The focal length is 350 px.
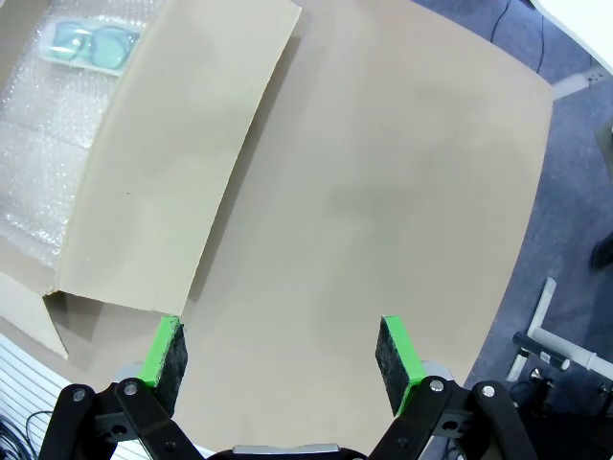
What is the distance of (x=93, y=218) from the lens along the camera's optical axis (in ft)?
0.817

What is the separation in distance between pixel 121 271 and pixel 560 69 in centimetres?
193.0

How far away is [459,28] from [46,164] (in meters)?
0.528

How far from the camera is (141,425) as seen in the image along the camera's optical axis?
0.070 meters

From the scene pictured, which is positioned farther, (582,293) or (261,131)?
(582,293)

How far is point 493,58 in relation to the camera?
348 mm

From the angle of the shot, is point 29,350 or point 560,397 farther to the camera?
point 560,397

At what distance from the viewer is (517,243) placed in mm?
358

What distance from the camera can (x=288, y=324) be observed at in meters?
0.350

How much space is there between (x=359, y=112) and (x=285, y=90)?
0.264 ft

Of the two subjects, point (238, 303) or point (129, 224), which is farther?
point (238, 303)

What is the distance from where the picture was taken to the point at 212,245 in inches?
13.47

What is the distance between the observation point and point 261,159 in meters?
0.340

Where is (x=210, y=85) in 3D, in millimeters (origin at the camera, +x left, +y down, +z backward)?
(85, -133, -278)

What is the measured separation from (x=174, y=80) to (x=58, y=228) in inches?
8.78

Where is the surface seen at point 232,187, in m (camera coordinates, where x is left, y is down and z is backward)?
(0.075, -0.049, -0.340)

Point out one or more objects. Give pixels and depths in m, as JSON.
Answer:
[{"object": "bare brown table", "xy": [383, 192], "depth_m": 0.348}]

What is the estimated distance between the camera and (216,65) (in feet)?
0.904
